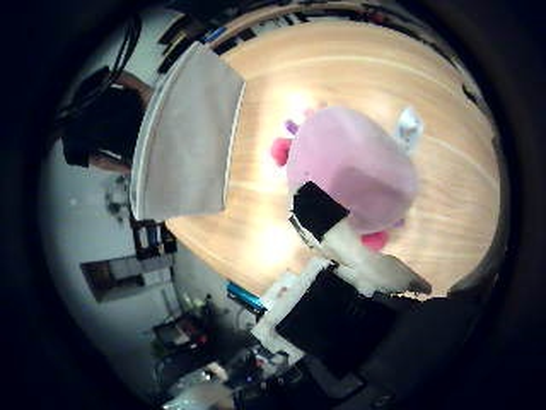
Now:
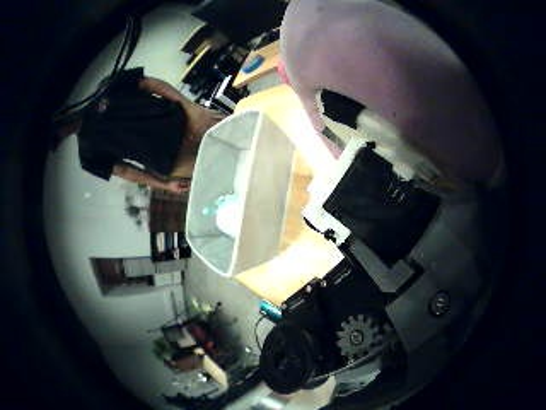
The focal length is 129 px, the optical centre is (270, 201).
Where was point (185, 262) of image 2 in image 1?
[172, 257]
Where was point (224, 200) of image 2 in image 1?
hidden
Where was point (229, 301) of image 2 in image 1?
[217, 292]
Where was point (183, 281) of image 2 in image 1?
[172, 277]
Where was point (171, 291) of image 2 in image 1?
[162, 289]
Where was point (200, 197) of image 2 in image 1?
[146, 152]
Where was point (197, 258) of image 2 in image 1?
[182, 252]
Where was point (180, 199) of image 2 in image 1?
hidden
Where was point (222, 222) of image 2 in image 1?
hidden
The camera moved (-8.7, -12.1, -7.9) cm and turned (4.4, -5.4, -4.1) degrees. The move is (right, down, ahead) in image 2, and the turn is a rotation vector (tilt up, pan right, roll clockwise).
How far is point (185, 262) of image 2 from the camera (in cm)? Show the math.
Match in image 1: (172, 257)
Lens distortion: too large to triangulate
Estimated depth ≈ 233.0 cm
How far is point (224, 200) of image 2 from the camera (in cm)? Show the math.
Match in image 1: hidden, so can't triangulate
Estimated depth ≈ 35.5 cm
